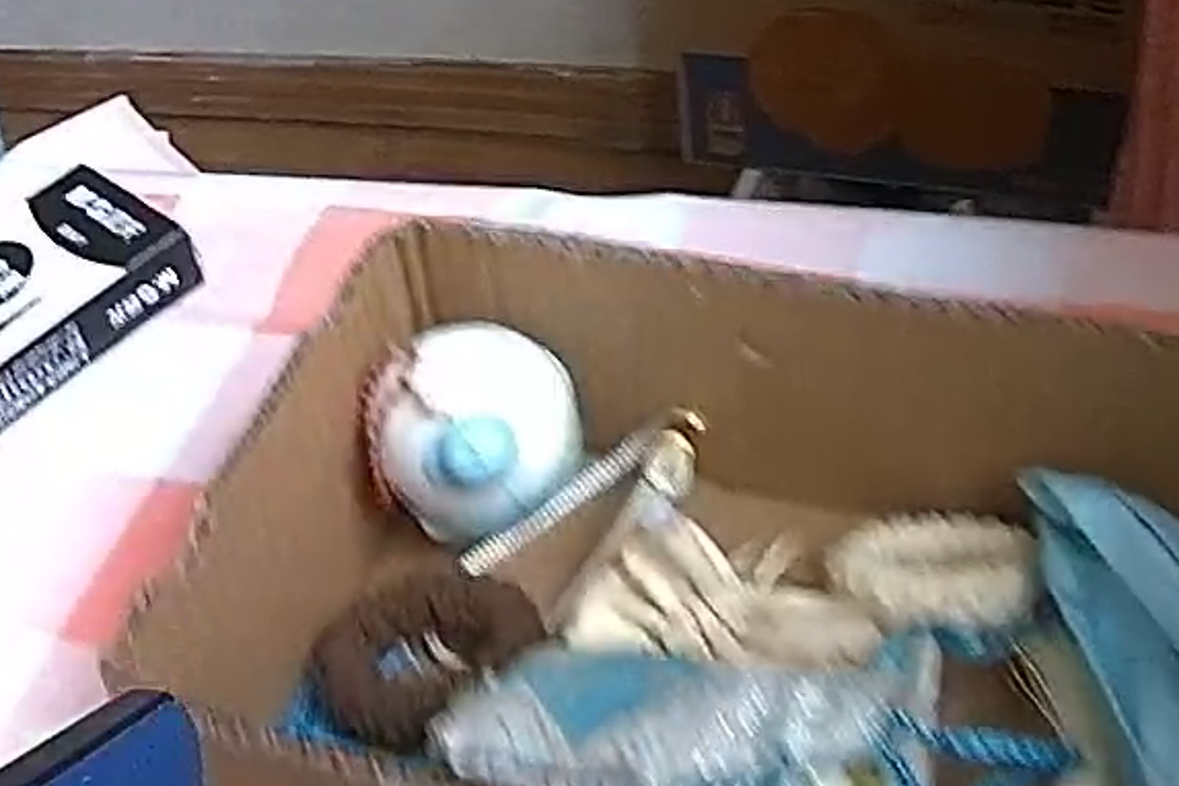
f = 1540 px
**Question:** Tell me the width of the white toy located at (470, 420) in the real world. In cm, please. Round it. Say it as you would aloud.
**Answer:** five centimetres

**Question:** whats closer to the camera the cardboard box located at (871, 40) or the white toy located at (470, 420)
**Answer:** the white toy

